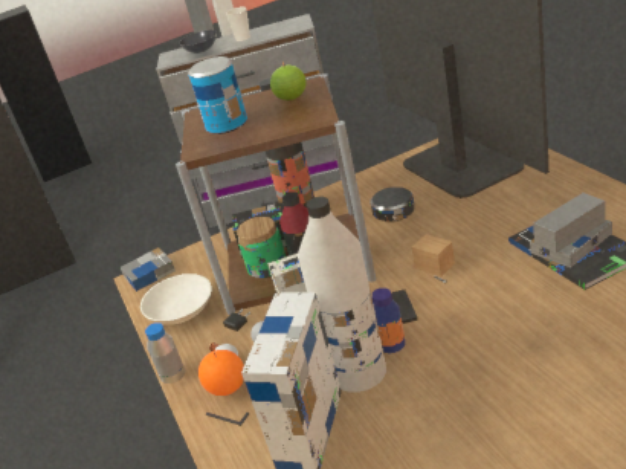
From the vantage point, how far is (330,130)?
1198 mm

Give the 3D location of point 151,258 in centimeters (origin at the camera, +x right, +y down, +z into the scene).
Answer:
(-33.2, 5.0, 152.4)

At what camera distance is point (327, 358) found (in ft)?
3.535

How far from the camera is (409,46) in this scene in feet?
5.236

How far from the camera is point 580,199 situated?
1.296 metres

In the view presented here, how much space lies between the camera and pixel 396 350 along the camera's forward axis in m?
1.188

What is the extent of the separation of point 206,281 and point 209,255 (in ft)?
0.425

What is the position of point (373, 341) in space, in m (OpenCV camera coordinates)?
(0.087, 0.156, 1.103)

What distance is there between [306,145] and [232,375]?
186.6 cm

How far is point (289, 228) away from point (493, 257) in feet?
1.184

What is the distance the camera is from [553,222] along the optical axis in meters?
1.257

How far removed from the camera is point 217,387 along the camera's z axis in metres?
1.146

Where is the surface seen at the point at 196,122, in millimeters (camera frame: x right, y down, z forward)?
(-208, -198, 1324)

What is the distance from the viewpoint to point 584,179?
1488 mm

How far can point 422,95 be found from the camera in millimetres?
1636

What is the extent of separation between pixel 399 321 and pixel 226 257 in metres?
0.476
